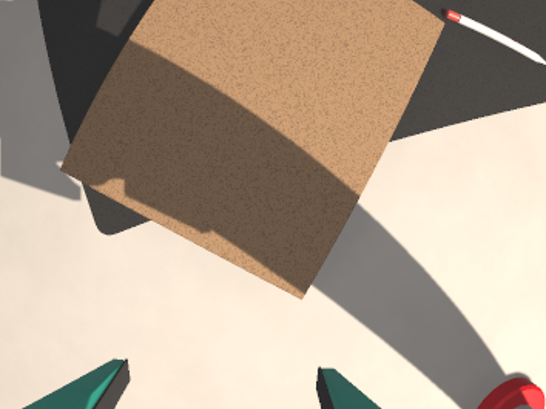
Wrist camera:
### quick check: the box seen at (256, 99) left or right of the tool tip
Format: JSON
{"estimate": "right"}

### Before grasping the pen, what lateral and vertical alignment move is needed? Report lengths in centimeters. Format: JSON Positive means left and up.
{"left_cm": -20.6, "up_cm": 19.5}

### What's the end-effector-frame vertical offset between the gripper's line and the box? Report lengths in centimeters. Format: JSON Use signs: + is up.
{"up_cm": 11.0}

### Estimate how much forward motion is left before the fingertips come level with the pen. Report lengths in centimeters. Format: JSON
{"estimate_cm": 13.9}

### What is the distance between the camera and the box? Report lengths in centimeters. Format: JSON
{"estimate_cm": 19.2}

